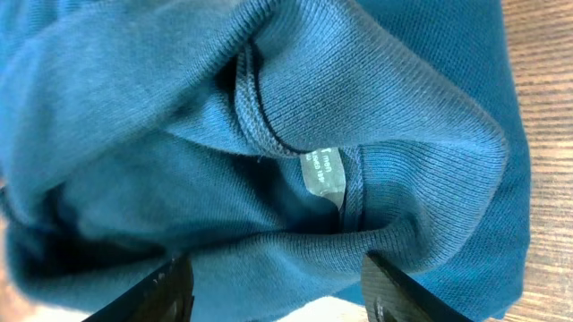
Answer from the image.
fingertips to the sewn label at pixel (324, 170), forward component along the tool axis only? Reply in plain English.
Around 3.2 centimetres to go.
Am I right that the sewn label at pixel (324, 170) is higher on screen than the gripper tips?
Yes.
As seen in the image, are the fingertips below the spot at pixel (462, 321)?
No.
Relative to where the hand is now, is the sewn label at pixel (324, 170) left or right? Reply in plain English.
Easy: right.
